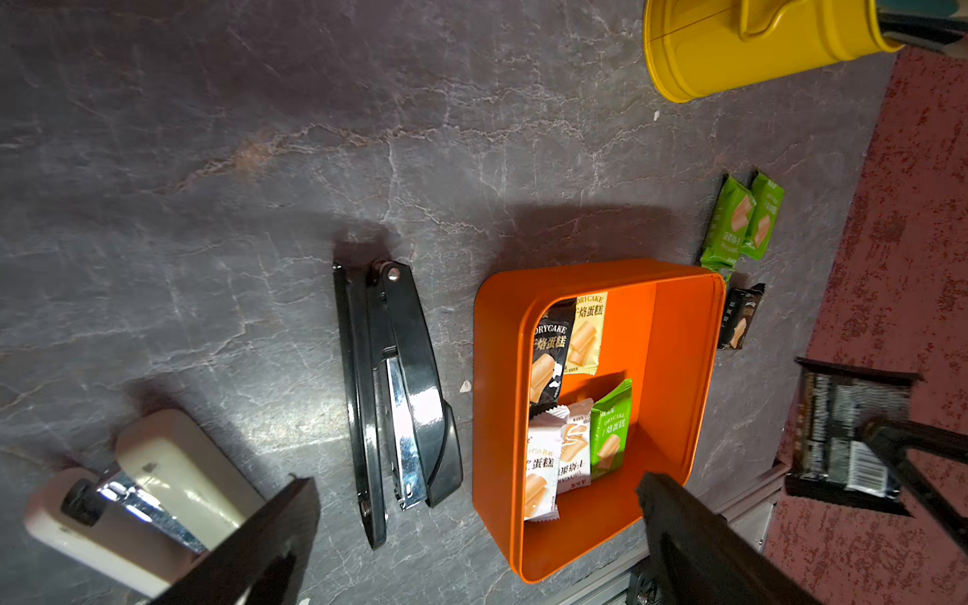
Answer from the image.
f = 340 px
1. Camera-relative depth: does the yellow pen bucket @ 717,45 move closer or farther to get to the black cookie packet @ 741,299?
farther
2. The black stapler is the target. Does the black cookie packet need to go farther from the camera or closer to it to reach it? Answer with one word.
closer
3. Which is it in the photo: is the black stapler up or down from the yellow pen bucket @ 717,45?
down
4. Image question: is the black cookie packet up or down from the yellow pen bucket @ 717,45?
down
